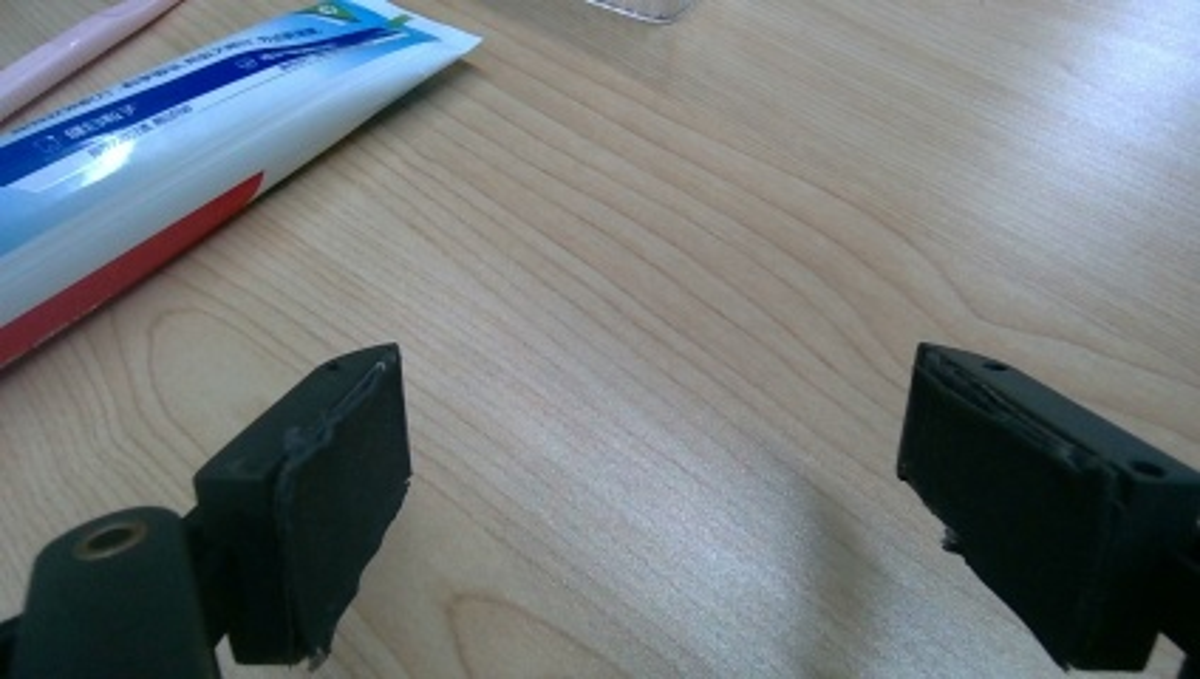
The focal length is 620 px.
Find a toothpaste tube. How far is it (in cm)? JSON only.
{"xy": [185, 128], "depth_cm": 14.2}
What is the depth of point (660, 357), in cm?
13.7
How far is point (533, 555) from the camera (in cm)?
11.5
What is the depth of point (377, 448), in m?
0.084
